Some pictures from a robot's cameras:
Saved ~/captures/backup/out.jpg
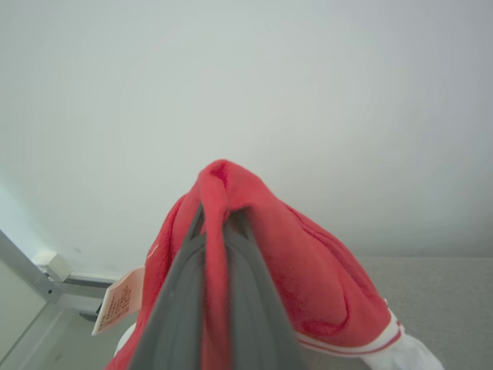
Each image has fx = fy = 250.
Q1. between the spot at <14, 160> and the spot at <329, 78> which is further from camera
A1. the spot at <14, 160>

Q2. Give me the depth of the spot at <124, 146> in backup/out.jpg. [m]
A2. 0.429 m

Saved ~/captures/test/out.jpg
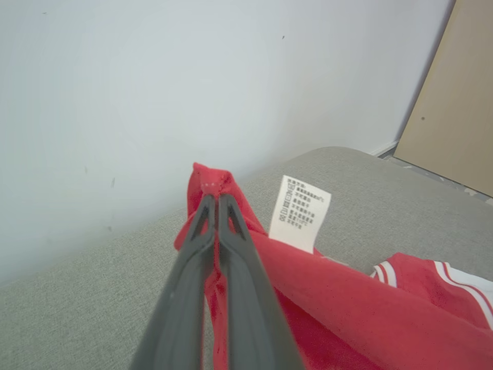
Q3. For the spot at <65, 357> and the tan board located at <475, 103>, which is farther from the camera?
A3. the tan board located at <475, 103>

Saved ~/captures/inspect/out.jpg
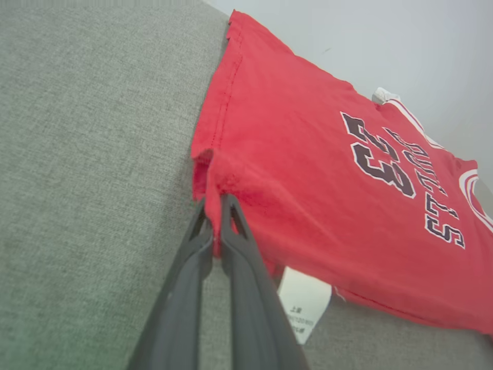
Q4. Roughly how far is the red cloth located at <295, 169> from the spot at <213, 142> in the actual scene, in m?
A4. 0.068 m

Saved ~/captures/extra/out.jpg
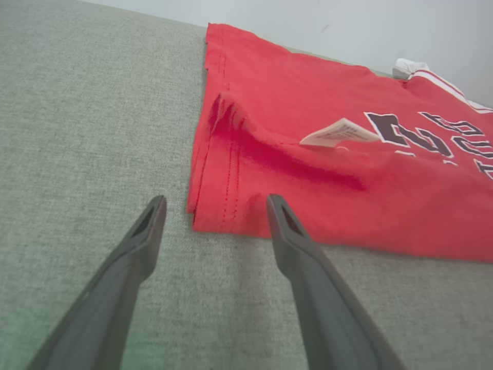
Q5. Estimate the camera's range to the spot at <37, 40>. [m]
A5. 0.176 m

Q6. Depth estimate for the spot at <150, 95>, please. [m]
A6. 0.168 m

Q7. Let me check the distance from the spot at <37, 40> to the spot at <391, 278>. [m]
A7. 0.300 m

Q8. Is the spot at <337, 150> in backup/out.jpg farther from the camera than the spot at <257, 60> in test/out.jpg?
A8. no

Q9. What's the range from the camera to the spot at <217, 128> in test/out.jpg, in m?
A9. 0.512 m

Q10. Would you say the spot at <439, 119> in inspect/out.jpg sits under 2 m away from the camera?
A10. yes

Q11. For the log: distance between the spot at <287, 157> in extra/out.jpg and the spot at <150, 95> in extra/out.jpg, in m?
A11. 0.104 m

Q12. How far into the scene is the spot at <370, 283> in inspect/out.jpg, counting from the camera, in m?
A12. 0.162 m

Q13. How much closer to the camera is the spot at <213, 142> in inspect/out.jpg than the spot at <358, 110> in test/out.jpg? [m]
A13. 0.714 m

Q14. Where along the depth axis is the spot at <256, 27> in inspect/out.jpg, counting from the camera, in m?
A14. 0.315 m

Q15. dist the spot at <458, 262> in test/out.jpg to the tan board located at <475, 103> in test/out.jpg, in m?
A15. 0.988 m

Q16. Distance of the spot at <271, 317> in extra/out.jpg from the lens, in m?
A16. 0.109 m

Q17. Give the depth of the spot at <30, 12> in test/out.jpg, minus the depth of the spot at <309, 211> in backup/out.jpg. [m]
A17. -0.189 m

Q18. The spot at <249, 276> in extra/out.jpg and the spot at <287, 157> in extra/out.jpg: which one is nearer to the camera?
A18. the spot at <249, 276> in extra/out.jpg

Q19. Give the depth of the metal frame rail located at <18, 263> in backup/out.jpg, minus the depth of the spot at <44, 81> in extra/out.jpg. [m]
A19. 0.432 m

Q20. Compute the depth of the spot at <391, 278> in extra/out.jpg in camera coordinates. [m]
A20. 0.143 m

